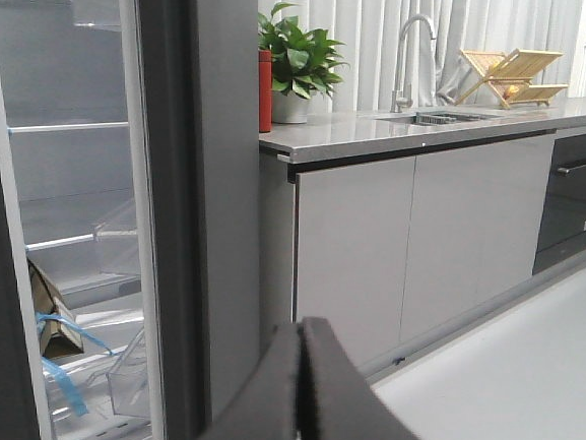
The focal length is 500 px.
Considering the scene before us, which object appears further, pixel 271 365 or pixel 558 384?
pixel 558 384

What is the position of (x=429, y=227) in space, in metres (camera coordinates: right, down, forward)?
(0.501, 0.026, 1.841)

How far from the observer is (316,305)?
4.951ft

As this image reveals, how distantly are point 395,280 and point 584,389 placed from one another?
2.177ft

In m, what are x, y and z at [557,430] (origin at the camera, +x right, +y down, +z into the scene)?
(0.737, 0.587, 1.411)

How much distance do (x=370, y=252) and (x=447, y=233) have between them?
45.7 cm

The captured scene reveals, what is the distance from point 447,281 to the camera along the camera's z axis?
6.606 feet

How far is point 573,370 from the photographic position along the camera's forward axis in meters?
1.681

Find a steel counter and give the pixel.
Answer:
[431,124]

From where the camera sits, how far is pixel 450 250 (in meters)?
1.979

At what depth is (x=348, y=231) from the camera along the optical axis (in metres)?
1.551

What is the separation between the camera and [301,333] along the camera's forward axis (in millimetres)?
109

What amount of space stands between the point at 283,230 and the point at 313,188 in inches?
5.70

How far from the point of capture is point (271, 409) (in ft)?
0.252

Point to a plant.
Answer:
(296, 59)

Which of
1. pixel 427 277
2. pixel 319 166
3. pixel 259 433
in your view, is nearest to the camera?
pixel 259 433

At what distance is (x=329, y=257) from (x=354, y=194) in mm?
209

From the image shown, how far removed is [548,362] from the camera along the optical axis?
1716 millimetres

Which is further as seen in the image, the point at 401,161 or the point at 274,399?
the point at 401,161
